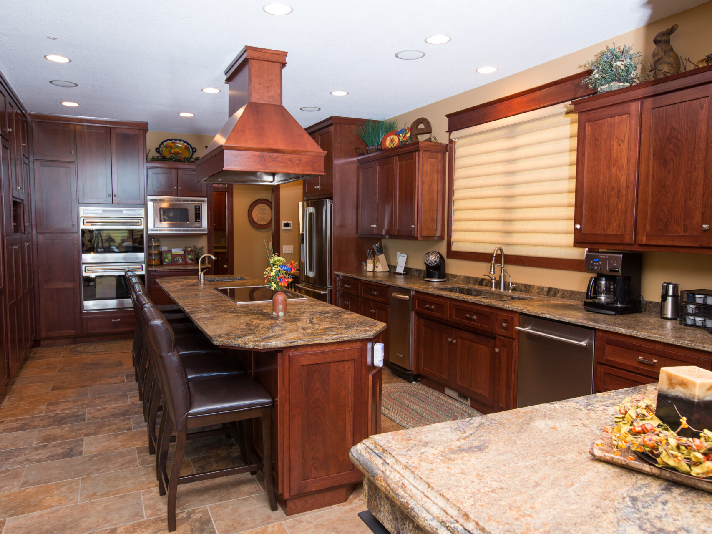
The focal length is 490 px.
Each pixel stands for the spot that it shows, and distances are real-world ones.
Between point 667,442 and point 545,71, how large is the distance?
139 inches

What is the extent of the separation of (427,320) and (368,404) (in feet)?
5.94

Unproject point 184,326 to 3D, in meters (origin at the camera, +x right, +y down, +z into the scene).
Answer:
(-1.36, 0.47, 3.83)

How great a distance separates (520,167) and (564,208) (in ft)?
1.93

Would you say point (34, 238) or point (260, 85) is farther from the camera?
point (34, 238)

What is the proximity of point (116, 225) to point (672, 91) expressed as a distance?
18.6 feet

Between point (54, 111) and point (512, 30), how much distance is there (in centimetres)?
506

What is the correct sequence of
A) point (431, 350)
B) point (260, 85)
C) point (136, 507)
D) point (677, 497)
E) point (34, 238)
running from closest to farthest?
1. point (677, 497)
2. point (136, 507)
3. point (260, 85)
4. point (431, 350)
5. point (34, 238)

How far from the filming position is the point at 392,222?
5.16m

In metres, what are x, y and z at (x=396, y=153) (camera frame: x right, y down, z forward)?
(0.41, -1.16, 5.01)

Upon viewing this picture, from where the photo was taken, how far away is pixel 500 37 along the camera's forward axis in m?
3.35

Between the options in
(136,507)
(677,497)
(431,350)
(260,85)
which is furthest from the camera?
(431,350)

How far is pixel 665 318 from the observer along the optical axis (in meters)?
2.89

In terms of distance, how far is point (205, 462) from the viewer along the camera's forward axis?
116 inches

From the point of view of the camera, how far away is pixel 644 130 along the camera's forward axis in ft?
9.08

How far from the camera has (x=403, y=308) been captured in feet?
14.7

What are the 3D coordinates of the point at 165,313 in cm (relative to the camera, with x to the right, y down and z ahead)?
(-167, 41, 424)

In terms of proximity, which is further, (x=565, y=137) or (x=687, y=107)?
(x=565, y=137)

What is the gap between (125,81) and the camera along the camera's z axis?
4.34 m

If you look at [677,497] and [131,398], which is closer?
[677,497]

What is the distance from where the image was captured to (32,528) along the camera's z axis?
2.25 metres

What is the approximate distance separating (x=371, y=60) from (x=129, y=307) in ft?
13.9

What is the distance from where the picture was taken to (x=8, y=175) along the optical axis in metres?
4.27
